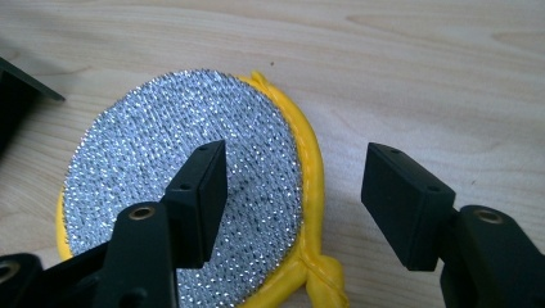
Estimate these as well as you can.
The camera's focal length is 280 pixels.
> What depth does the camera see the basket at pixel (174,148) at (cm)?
not found
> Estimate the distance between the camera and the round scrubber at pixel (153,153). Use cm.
approx. 12.4 cm
